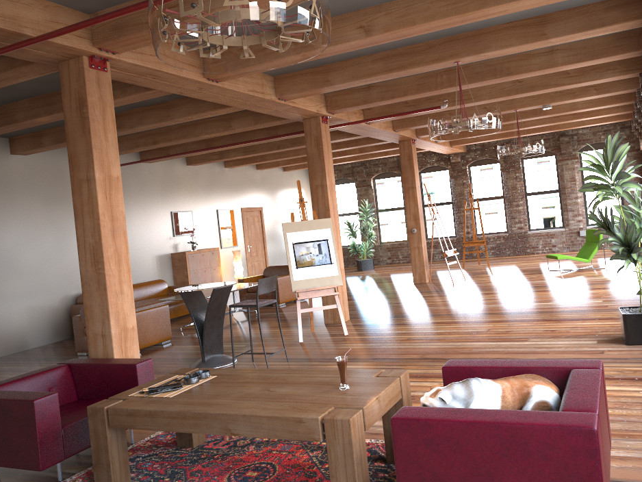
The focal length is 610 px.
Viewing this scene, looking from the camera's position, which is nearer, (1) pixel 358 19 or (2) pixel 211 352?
(1) pixel 358 19

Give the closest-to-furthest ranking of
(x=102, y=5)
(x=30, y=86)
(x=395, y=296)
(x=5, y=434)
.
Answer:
(x=5, y=434) → (x=102, y=5) → (x=30, y=86) → (x=395, y=296)

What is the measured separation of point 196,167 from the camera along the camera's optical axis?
1401 centimetres

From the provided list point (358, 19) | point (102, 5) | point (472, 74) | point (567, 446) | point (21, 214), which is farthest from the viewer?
point (21, 214)

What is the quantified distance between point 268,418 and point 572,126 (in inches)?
515

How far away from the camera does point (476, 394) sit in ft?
9.90

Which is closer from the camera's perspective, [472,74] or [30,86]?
[30,86]

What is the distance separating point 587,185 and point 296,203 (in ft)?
41.1

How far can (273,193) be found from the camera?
1700 cm

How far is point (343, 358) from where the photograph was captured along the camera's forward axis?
3504 mm

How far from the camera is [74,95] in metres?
5.03

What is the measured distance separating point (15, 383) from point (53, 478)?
2.59 feet

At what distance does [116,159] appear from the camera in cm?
521

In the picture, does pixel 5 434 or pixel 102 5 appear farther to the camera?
pixel 102 5

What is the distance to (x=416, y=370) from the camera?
5.85 m

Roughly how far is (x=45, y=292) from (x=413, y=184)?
7.37 metres

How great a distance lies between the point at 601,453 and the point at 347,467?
1154 millimetres

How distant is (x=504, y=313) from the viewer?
27.5ft

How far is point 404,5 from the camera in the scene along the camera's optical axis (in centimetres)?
523

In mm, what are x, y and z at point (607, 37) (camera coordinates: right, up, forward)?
(3440, 2444, 7144)

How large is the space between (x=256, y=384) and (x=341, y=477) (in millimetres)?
992

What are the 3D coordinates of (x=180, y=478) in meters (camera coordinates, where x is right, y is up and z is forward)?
(-0.87, -1.47, 3.83)

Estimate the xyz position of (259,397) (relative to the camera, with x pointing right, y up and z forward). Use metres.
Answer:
(-0.35, -0.89, 3.50)
